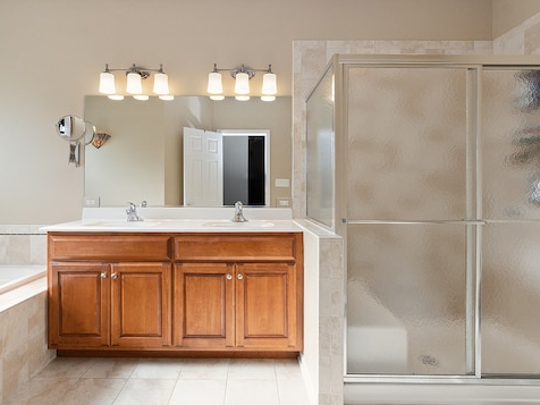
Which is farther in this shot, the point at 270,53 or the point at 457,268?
the point at 270,53

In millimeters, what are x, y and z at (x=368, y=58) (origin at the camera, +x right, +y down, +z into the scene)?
(477, -704, 2046)

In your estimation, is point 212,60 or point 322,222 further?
point 212,60

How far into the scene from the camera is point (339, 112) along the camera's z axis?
2.06m

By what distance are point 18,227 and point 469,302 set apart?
3.10 meters

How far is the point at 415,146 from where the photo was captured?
2.10 meters

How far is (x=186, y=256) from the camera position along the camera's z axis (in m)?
2.57

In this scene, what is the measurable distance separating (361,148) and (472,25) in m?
1.91

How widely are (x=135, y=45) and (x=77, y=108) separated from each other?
655 mm

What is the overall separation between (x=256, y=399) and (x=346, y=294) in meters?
0.75

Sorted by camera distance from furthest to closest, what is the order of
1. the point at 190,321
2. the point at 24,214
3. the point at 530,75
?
1. the point at 24,214
2. the point at 190,321
3. the point at 530,75

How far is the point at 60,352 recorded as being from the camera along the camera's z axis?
8.77ft

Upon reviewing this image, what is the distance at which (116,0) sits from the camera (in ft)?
10.2

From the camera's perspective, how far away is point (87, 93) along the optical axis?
3118mm

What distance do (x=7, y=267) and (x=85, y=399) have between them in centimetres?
144

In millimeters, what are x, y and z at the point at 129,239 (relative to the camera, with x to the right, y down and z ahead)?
(-877, 233, 2557)

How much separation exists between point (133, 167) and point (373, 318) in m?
2.04

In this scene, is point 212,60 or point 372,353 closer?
point 372,353

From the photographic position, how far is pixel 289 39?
317 cm

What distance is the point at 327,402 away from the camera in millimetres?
2079

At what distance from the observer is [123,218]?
3.14 meters

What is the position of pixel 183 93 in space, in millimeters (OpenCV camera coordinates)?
(-671, -840, 3158)

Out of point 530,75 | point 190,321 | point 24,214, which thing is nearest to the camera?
point 530,75
